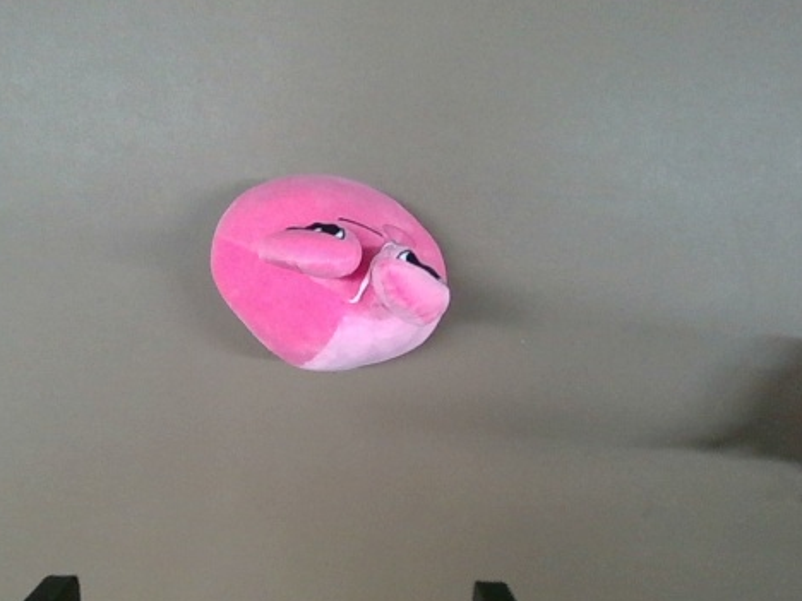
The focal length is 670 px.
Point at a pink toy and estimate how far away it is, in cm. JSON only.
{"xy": [326, 269], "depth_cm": 40.1}
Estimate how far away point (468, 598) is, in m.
0.66
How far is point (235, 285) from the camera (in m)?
0.48
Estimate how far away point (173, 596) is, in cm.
66.0
